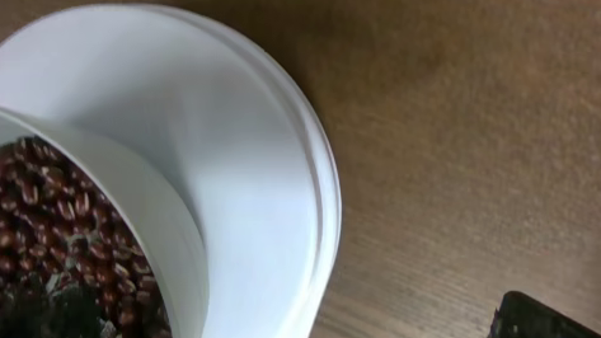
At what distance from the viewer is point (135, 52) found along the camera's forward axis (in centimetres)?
12.9

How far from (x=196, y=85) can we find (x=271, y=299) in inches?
2.91

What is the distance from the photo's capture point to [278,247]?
0.135 meters

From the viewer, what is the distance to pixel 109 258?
0.133 metres

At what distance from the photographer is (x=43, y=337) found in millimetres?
76

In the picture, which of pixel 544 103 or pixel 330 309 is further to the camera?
pixel 330 309

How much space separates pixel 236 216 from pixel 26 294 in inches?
2.97

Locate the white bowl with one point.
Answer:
(172, 273)

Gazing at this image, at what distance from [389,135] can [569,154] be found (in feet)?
0.216

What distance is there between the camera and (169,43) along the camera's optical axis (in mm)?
128

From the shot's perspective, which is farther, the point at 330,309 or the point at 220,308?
the point at 330,309

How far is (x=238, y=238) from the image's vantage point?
5.29 inches

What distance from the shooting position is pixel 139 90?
5.10 inches

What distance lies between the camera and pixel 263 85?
12.8 centimetres

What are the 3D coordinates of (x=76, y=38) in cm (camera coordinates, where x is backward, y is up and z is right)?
(-13.2, 4.2, -7.3)

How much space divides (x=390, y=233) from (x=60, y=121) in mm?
126

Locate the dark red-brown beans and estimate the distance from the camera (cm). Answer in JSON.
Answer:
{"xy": [27, 235], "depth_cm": 13.4}

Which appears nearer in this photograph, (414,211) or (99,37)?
(99,37)

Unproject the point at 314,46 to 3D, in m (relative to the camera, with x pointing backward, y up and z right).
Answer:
(-0.160, 0.048, 0.005)
